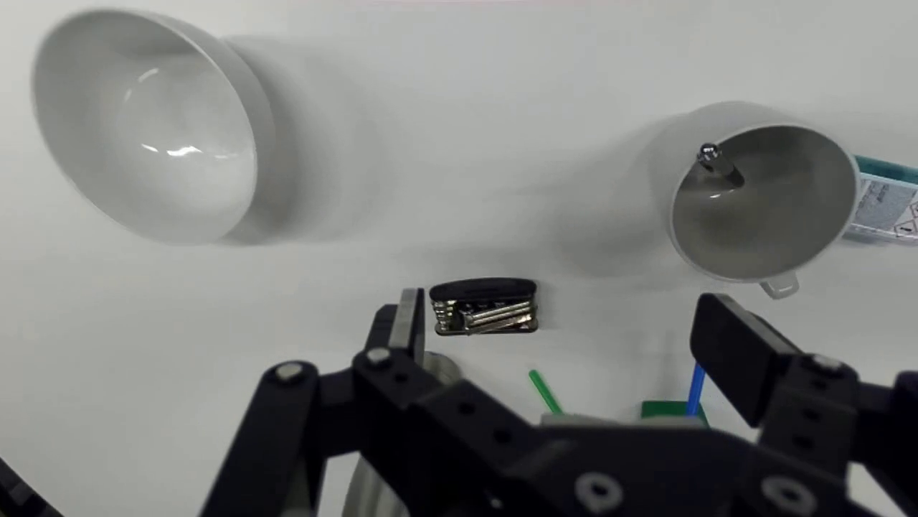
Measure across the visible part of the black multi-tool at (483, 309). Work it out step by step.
Physical span ≈ 4.6 cm
Endpoints: (482, 277), (484, 333)
Span in the image = √((484 − 482)² + (333 − 277)²) = 56 px
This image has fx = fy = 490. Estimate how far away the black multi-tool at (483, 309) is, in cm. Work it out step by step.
Depth = focal length × physical span / span in the image = 490 × 4.6 / 56 = 40.2 cm
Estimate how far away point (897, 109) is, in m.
0.312
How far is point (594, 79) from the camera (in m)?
0.331
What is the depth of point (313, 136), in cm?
38.1
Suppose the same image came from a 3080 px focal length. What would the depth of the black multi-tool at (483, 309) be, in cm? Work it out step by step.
Depth = focal length × physical span / span in the image = 3080 × 4.6 / 56 = 253.0 cm
